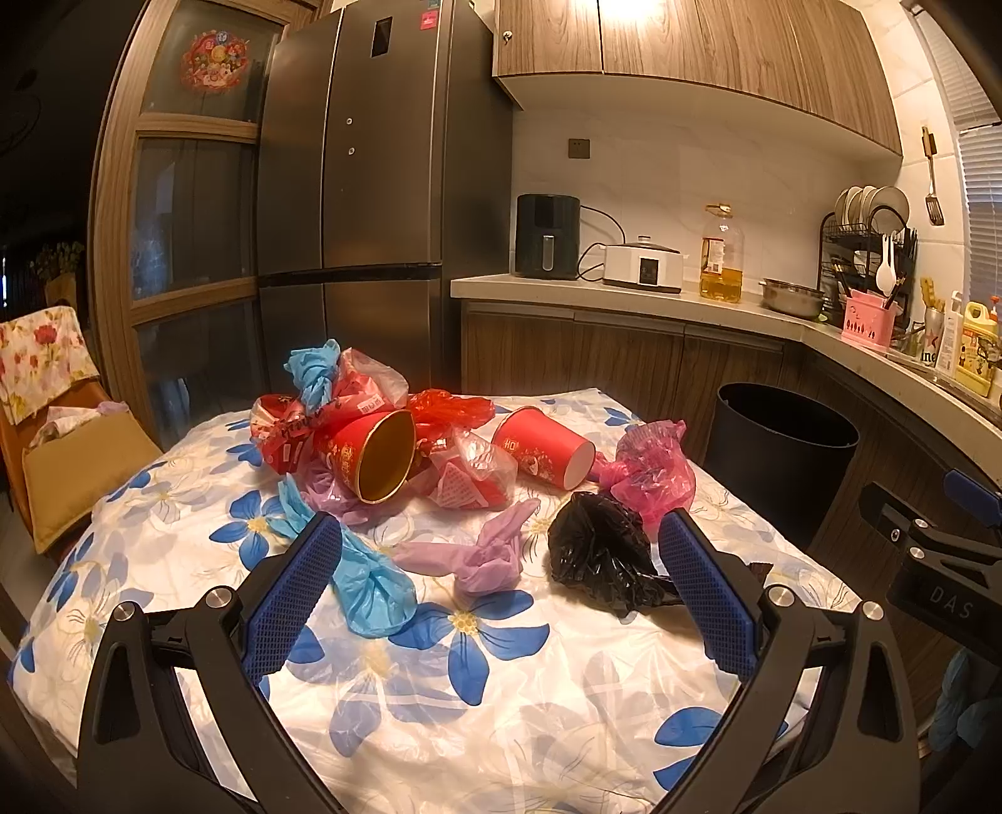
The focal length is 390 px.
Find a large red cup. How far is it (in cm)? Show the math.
Position in the image: (548, 450)
Edge pixels: (528, 473), (559, 423)
Size in the image = sqrt((559 - 528)^2 + (473 - 423)^2) = 59 px
True size: about 5.7 cm
Depth = focal length * true size / size in the image = 390 * 5.7 / 59 = 37.7 cm
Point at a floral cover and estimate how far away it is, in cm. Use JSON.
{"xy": [523, 699], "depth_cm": 17.9}
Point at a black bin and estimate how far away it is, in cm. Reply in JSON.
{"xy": [781, 450], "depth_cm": 34.5}
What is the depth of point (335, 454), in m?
0.31
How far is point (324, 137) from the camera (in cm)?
84.5
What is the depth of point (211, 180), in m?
0.87
